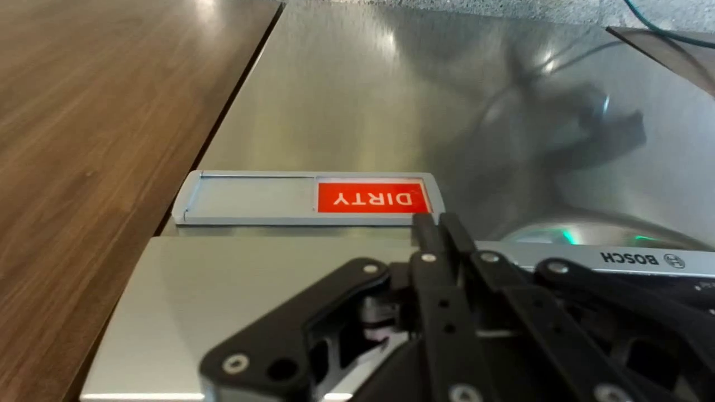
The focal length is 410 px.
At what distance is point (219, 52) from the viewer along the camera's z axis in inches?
20.60

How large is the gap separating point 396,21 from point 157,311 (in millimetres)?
638

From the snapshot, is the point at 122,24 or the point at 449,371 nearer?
the point at 449,371

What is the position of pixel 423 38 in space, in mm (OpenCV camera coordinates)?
(98, -255, 636)

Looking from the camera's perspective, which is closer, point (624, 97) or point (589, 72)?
point (624, 97)

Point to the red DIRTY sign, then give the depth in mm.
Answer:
[372,198], 287 mm

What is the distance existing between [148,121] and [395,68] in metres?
0.29

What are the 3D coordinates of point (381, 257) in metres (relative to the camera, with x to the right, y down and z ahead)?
(0.013, 0.032, 0.238)

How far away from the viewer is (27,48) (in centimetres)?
49.9

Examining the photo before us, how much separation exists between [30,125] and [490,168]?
0.41 m

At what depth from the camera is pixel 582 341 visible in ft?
0.28

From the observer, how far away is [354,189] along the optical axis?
293 mm

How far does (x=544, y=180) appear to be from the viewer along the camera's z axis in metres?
0.34

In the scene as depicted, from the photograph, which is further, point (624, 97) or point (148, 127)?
point (624, 97)

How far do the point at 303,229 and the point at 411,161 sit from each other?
0.12m

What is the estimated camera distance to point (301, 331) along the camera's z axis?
94 mm

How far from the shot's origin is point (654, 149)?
0.40 metres

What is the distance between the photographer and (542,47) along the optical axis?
2.123 ft
